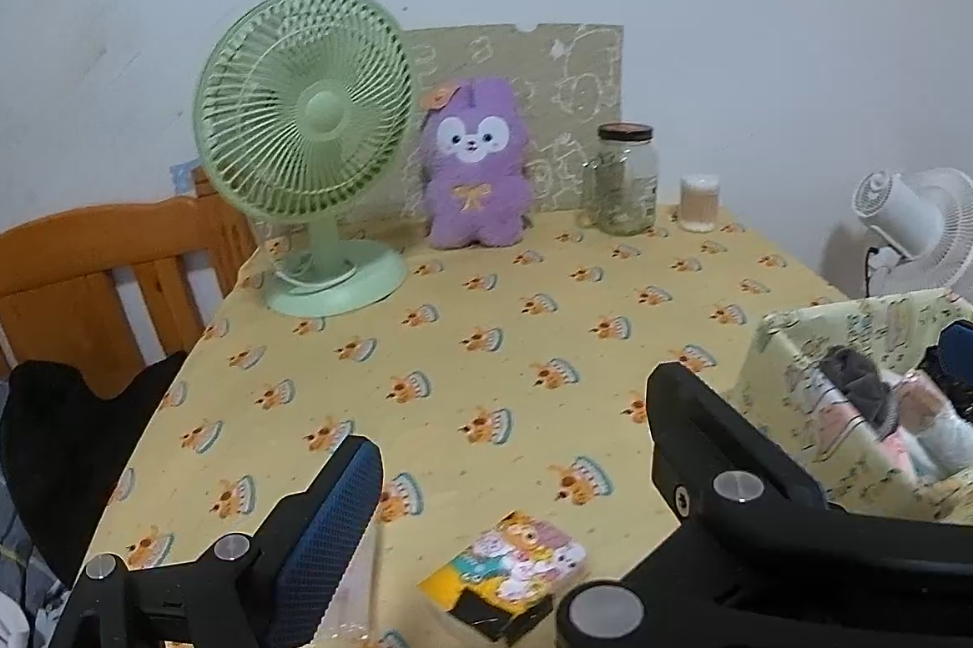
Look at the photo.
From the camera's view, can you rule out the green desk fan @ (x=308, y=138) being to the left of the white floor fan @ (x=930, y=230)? No
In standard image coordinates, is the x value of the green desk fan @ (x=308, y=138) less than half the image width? Yes
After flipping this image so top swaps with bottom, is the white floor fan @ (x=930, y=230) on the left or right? Right
